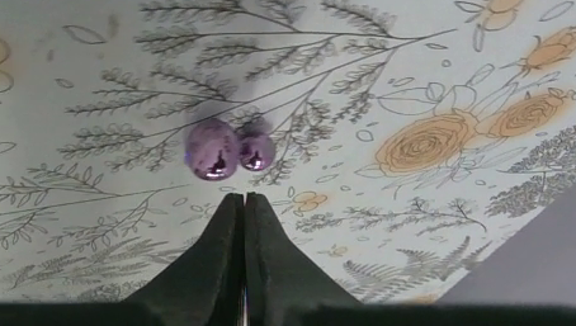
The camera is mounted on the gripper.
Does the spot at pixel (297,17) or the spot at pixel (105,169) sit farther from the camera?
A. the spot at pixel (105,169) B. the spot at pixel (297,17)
A. the spot at pixel (105,169)
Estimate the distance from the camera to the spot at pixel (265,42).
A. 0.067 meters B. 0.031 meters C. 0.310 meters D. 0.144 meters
D. 0.144 meters
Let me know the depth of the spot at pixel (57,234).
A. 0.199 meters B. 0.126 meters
A. 0.199 meters
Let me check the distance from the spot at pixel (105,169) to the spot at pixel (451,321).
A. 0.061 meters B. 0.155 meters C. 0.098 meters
B. 0.155 meters
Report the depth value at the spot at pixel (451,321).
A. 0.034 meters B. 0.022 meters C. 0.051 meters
A. 0.034 meters
